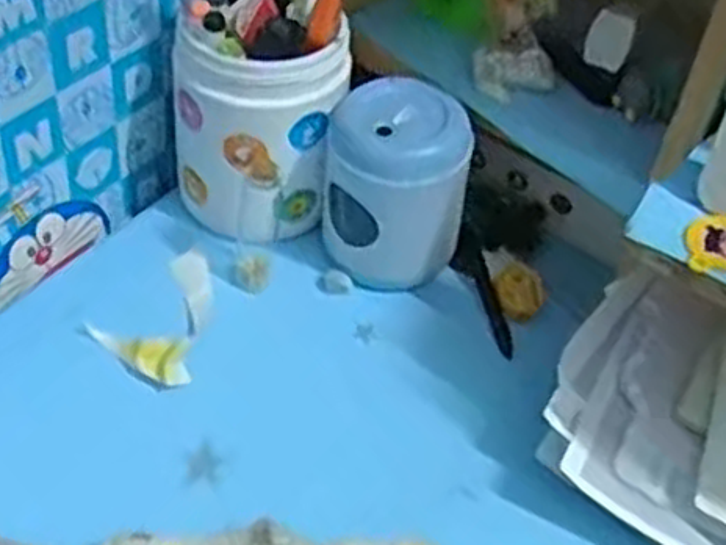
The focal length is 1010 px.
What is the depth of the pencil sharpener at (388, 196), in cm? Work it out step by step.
Opposite edges: (398, 76), (398, 290)
Physical span: about 11.4 cm
Span in pixels = 290 - 76 = 214 px
Depth = focal length * physical span / span in pixels = 1010 * 11.4 / 214 = 53.8 cm
